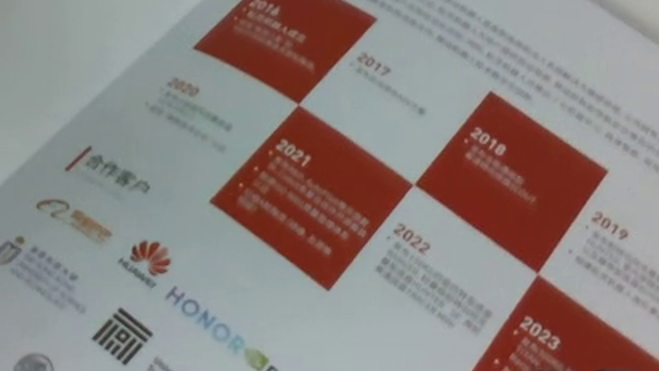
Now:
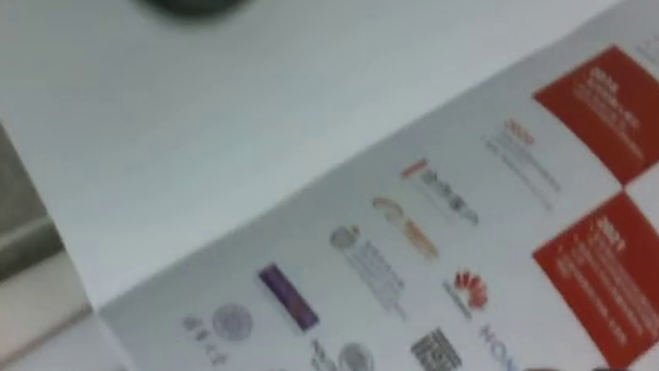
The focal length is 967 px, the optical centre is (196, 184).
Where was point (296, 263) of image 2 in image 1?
out of view
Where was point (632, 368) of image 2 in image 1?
[344, 275]
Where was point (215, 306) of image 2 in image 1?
out of view
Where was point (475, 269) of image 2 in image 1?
[153, 236]
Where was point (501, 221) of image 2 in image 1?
[173, 179]
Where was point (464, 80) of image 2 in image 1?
[124, 57]
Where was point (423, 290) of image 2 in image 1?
[97, 275]
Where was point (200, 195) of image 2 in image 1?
out of view
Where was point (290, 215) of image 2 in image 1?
out of view
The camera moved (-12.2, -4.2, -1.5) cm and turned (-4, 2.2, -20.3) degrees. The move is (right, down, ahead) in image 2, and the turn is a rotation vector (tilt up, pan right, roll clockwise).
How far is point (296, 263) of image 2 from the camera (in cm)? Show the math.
Match in image 1: out of view, so can't triangulate
Depth ~ 31.6 cm
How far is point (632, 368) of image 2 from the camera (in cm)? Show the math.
Match in image 1: (344, 275)
Lens distortion: small
Corrected for the turn = (344, 275) rotated by (4, -2.2, 20.3) degrees = (278, 247)
Disparity in x = 278 - 632 = -354 px
Pixels from centre = 278 - 196 = 82 px
Depth = (focal length * move right - pixels from centre * move ahead) / disparity = (967 * (-12.2) - 82 * (-1.5)) / (-354) = (-11797.4 - (-123)) / (-354) = -11674.4 / (-354) = 33.0 cm
